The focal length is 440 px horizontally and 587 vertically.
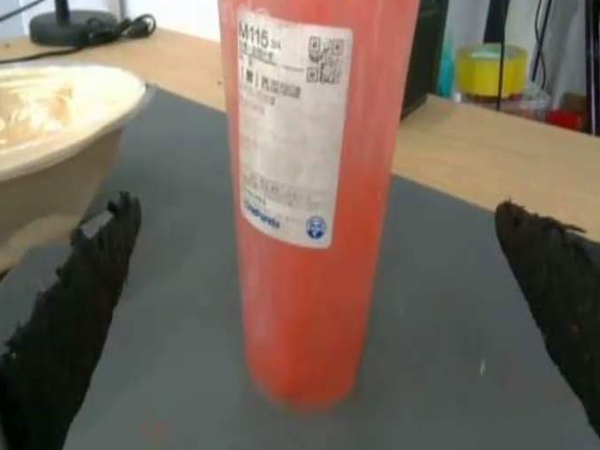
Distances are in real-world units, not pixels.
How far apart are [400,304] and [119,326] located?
0.153 m

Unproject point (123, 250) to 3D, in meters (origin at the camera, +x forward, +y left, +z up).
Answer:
(0.112, 0.046, -0.005)

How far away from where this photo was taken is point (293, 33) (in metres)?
0.126

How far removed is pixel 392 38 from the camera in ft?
0.459

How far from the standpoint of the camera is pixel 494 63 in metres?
0.787

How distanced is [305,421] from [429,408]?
0.188 ft

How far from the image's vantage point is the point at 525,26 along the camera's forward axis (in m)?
1.391

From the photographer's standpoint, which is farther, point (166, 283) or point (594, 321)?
point (166, 283)

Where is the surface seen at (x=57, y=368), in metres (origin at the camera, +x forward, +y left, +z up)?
(0.083, 0.047, -0.021)

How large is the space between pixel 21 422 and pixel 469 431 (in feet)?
0.579

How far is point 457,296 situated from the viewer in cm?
25.6

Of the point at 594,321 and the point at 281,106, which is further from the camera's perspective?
the point at 281,106

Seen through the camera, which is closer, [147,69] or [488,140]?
[488,140]

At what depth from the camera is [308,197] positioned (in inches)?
5.93

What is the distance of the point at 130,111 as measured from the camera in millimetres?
260

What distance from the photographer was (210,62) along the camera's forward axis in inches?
26.07

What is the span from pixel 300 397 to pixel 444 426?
0.209 ft

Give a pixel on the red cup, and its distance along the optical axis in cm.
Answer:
[317, 133], 14.1 cm
